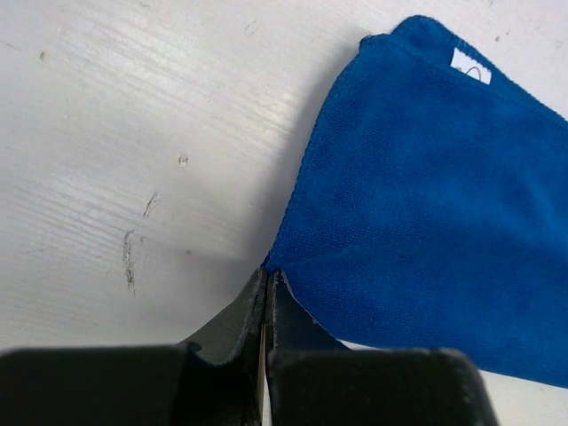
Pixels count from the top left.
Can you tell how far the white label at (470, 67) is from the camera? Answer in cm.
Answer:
16.6
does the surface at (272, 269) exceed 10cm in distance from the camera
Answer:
Yes
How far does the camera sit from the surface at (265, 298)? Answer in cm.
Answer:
10.7
